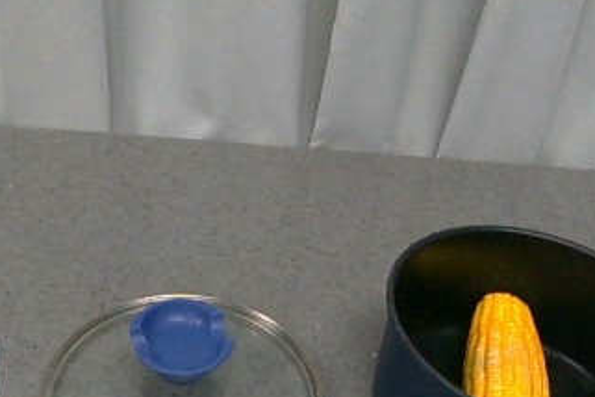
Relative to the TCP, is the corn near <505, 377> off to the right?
yes
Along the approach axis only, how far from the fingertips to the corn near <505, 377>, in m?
0.230 m
